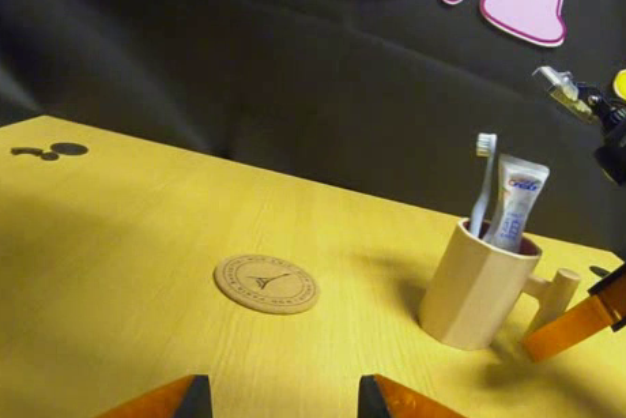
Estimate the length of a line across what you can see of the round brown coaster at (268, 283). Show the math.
True span ≈ 9.0 cm
Edges: (213, 273), (316, 294)
Span in the image = sqrt((316 - 213)^2 + (294 - 273)^2) = 105 px
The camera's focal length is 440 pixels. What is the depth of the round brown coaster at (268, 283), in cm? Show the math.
Depth = focal length * true span / span in the image = 440 * 9.0 / 105 = 37.7 cm
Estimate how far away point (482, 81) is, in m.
0.59
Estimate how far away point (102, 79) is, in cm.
61.4
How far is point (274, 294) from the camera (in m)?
0.35
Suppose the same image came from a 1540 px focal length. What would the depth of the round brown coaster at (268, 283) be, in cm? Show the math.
Depth = focal length * true span / span in the image = 1540 * 9.0 / 105 = 132.0 cm
